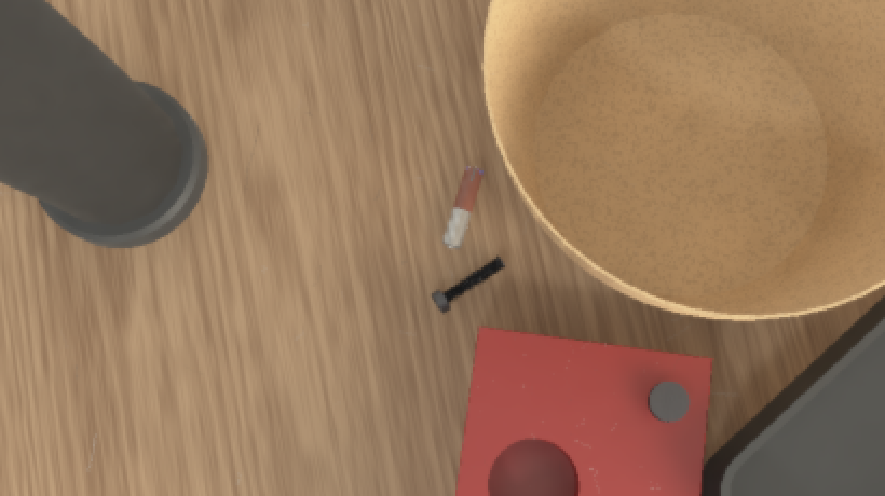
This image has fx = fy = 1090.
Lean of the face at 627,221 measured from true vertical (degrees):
90
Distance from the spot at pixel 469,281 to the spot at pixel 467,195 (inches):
1.8
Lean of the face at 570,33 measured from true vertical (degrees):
14
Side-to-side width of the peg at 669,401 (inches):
0.8
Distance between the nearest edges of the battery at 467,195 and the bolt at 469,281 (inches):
0.5
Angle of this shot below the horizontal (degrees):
79
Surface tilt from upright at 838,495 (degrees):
90
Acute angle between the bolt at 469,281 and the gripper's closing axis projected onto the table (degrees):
33
